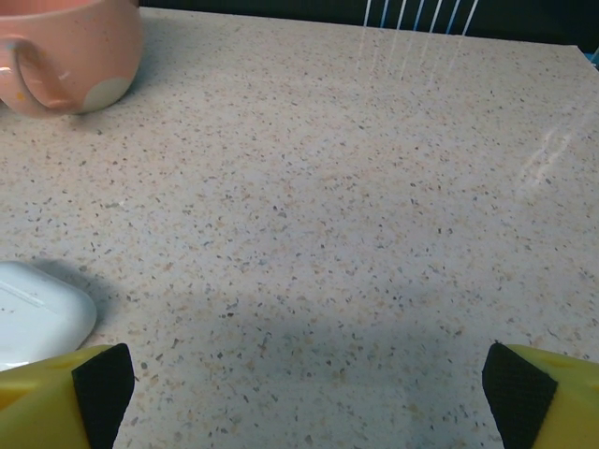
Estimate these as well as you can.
- how much to nudge the hand left or right for the pink mug located at (65, 51)
(in millimeters) Count left as positive.
= +143
- lateral delta fingertips to the white charging case located at (38, 312)
(in millimeters) Positive means left.
= +111
- From where this photo was taken, how far away is the pink mug located at (65, 51) (millimeters)?
= 217
- Going 23 millimeters along the direction the fingers point: short of the white charging case located at (38, 312) still? Write 1 for yes and 0 for no.
= 1
